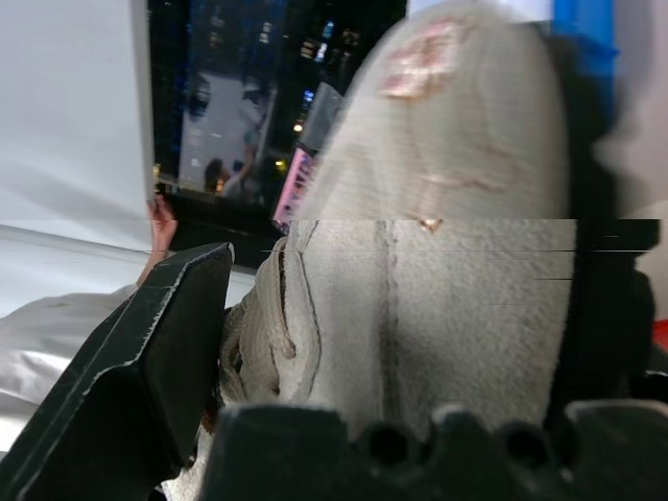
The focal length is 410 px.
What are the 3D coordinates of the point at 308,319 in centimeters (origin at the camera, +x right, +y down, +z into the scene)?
(-0.4, 1.2, 7.1)

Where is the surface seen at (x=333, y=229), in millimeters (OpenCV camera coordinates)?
(1, -3, 71)

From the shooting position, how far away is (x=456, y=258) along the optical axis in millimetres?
62

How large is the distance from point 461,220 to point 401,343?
0.069 feet

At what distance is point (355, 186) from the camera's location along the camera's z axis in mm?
72

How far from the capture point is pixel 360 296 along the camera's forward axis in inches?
2.58

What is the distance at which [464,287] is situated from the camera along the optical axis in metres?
0.062

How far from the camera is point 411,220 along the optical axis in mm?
64

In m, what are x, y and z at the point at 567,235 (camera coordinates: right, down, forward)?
(0.035, -0.002, 0.061)

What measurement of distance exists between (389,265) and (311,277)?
1.5 centimetres

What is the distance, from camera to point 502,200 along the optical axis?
64 millimetres

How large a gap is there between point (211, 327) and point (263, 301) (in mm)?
12

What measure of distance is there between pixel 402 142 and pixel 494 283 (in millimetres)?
27

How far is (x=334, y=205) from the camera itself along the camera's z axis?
0.242 feet

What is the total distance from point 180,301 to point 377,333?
3.3cm

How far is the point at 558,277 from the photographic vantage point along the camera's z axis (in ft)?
0.200

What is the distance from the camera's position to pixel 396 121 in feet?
0.236
